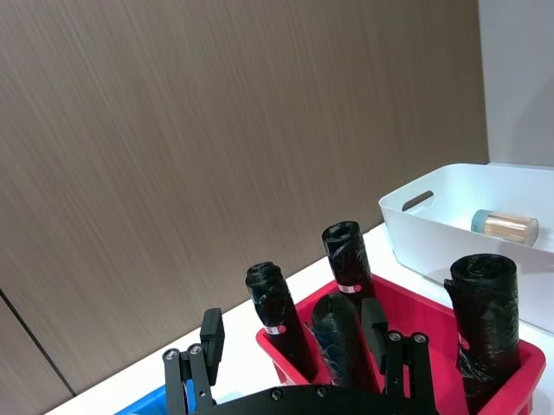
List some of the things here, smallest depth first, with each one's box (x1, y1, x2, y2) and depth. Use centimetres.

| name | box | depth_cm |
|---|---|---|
| black plastic bag roll | [444, 254, 520, 414] | 25.3 |
| black plastic bag roll | [308, 293, 378, 392] | 25.9 |
| black plastic bag roll | [246, 262, 317, 380] | 35.8 |
| black plastic bag roll | [322, 221, 375, 318] | 38.3 |
| red plastic bin | [256, 276, 545, 415] | 41.0 |
| white plastic bin | [379, 164, 554, 332] | 61.3 |

